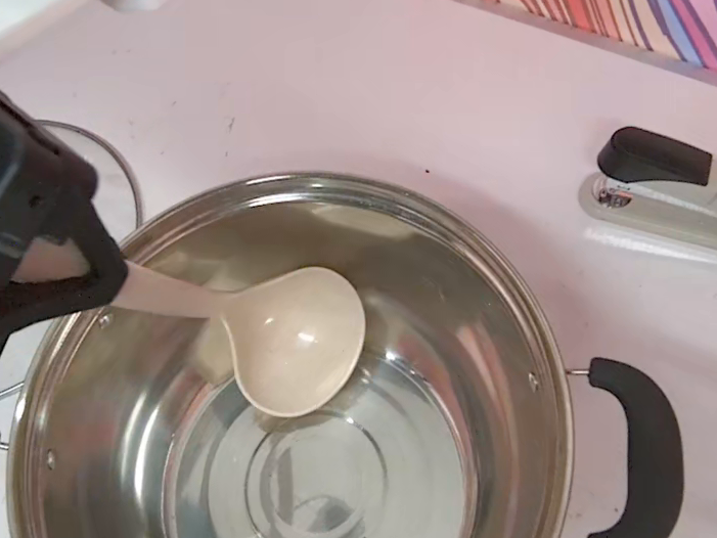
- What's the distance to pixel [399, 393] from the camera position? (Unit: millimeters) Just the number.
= 436
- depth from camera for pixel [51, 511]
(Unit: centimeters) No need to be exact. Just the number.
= 32
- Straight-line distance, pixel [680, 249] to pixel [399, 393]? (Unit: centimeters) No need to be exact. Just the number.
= 22
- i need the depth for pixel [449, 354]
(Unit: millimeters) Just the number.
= 403
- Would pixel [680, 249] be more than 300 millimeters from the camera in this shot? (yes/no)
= Yes
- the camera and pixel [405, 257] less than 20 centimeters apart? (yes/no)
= No
